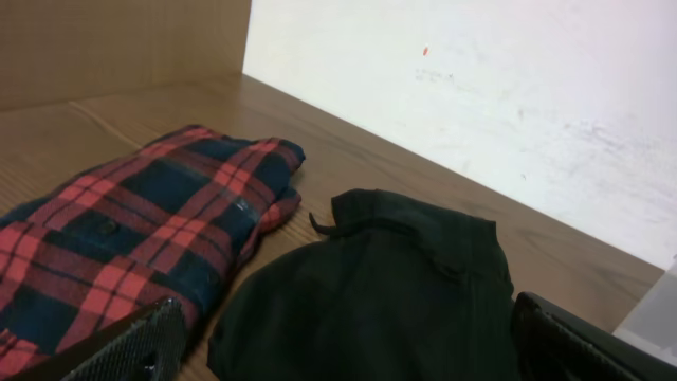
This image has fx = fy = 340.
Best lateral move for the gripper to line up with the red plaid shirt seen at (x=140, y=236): left.
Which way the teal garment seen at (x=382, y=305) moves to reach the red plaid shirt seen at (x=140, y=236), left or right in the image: left.
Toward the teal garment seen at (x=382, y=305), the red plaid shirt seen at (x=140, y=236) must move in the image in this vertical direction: down.
